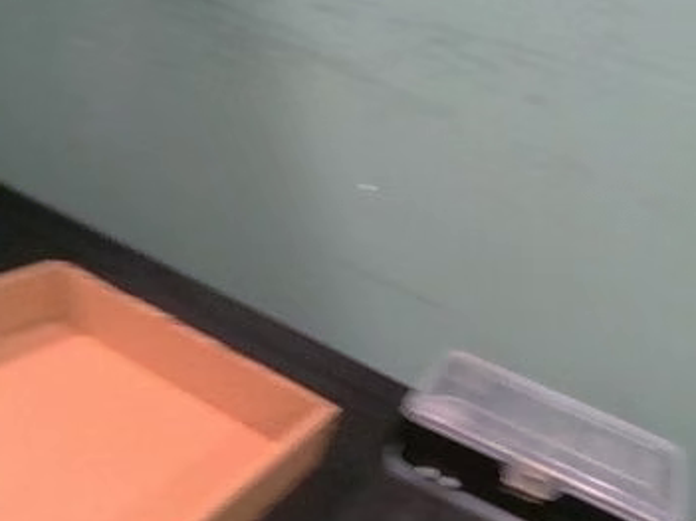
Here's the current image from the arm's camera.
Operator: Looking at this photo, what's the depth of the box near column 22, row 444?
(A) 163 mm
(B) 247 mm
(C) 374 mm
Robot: (C) 374 mm
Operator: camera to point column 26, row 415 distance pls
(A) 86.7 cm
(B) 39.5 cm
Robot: (B) 39.5 cm
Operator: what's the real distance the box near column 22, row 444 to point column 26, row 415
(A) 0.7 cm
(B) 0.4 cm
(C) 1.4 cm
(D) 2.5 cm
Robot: (D) 2.5 cm
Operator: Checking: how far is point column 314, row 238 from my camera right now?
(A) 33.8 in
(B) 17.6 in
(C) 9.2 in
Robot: (A) 33.8 in
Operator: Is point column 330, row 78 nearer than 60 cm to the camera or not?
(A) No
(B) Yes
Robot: (A) No
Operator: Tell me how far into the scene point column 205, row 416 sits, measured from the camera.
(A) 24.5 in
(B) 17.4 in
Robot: (B) 17.4 in
